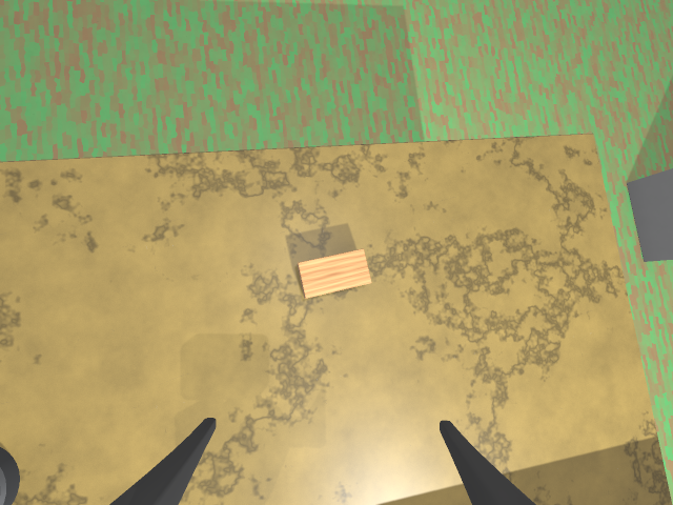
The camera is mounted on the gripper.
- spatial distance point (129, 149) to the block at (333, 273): 44.4 inches
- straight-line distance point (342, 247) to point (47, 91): 53.8 inches
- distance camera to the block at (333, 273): 15.4 inches
